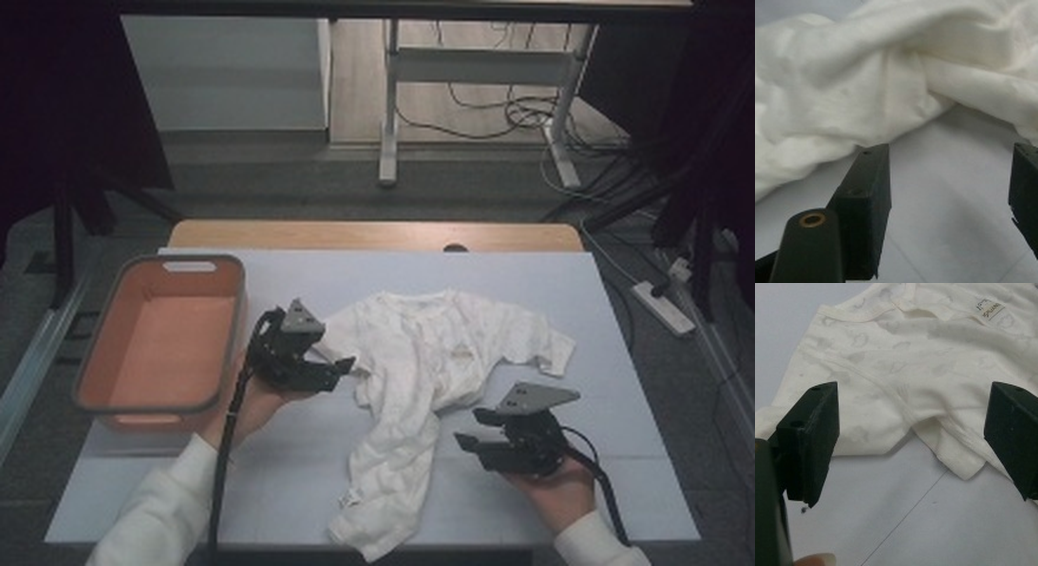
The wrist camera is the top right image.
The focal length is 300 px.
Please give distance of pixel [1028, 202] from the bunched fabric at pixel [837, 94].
8.2 centimeters
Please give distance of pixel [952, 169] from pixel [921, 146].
2.0 centimeters
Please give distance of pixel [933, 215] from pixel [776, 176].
6.8 centimeters
